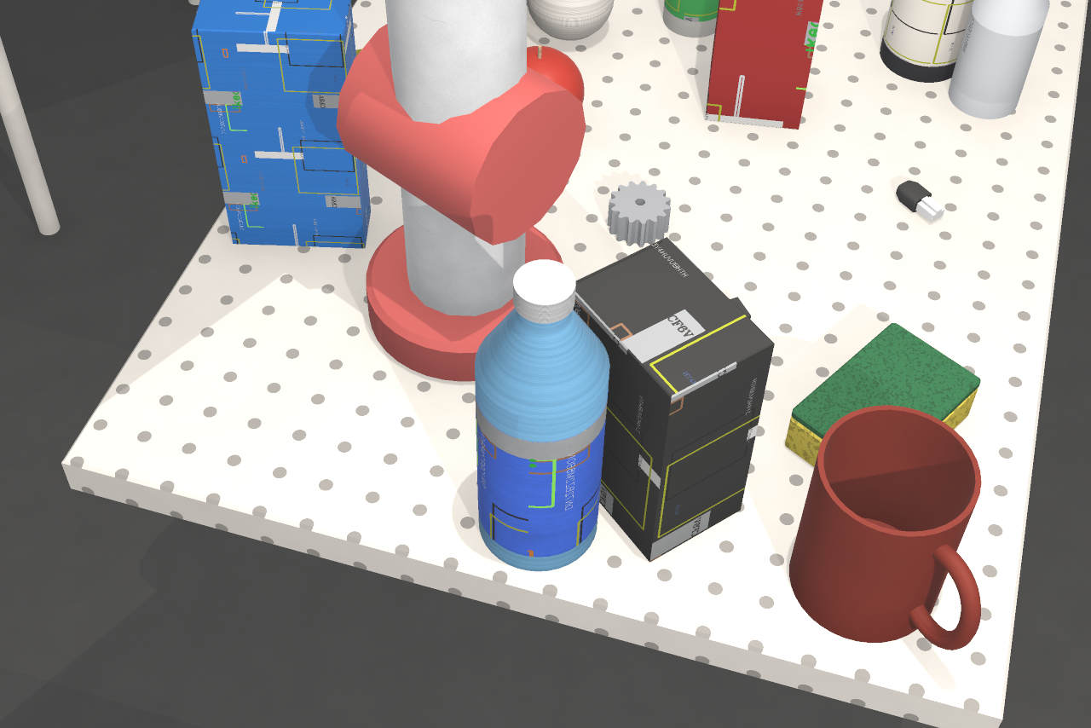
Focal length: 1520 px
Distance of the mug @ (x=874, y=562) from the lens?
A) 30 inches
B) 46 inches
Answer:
A
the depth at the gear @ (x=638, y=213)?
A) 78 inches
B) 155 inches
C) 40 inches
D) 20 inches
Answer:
C
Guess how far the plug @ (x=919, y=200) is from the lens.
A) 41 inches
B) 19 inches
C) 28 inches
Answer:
A
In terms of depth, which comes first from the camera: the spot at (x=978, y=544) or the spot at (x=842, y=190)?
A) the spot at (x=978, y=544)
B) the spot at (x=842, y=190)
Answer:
A
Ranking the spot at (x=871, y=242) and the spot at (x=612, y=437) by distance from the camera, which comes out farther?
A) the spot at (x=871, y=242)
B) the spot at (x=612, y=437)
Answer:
A
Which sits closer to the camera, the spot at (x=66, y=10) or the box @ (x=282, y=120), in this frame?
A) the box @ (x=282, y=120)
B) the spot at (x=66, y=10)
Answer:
A
